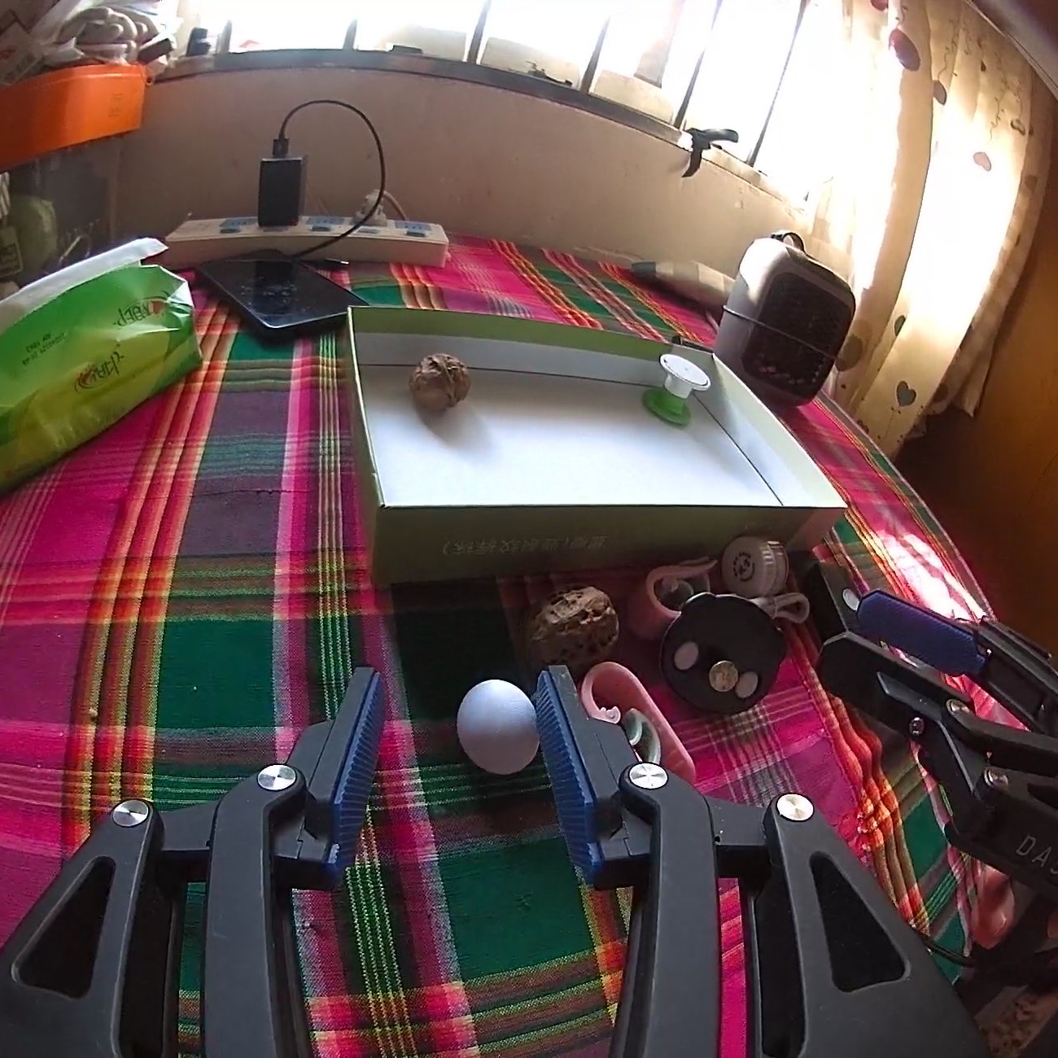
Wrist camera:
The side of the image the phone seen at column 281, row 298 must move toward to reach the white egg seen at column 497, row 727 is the right.
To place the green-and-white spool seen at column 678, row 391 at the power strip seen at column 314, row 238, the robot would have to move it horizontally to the left in the image.
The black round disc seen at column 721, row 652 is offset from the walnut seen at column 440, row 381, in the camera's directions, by 9.6 centimetres to the right, 11.0 centimetres down and 6.5 centimetres back.
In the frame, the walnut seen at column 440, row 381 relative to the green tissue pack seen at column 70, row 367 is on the right.
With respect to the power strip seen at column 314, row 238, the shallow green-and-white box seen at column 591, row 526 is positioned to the right in the frame.
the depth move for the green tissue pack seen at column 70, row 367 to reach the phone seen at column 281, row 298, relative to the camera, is farther
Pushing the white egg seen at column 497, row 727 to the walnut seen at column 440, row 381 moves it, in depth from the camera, farther
